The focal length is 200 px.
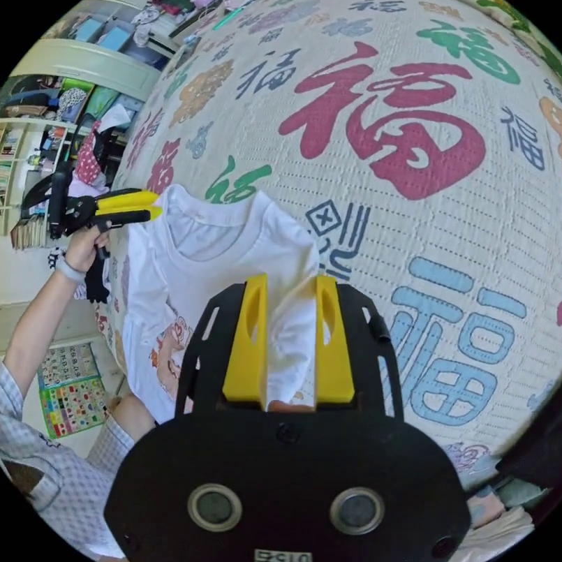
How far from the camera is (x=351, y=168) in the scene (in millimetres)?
154

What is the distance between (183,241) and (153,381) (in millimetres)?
392

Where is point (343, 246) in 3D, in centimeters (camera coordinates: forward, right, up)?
(16.4, 5.4, 3.1)

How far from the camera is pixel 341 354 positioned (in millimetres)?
71

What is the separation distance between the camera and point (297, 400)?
19.9 centimetres

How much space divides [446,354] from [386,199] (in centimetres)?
14.2

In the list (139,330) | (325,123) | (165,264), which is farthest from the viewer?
(139,330)

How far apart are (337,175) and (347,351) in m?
0.156

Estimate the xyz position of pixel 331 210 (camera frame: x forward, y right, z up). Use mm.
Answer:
(167, 45, 64)

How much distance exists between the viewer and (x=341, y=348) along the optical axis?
7.3cm

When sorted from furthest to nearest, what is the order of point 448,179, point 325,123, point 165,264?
point 165,264, point 325,123, point 448,179

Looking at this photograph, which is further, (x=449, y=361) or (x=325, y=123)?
(x=325, y=123)

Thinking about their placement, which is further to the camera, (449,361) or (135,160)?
(135,160)

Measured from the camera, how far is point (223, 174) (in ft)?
0.768

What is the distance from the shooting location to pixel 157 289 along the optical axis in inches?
12.63

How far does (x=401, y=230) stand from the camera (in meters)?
0.138

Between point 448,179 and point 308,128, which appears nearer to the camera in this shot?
point 448,179

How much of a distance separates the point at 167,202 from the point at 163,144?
7.71 inches

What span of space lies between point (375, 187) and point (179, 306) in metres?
0.308

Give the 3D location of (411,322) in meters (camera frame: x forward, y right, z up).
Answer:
(0.138, 0.108, -0.034)

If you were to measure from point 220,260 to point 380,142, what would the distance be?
0.211 m

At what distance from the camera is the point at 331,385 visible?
0.061 meters

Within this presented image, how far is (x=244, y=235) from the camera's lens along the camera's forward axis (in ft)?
0.687
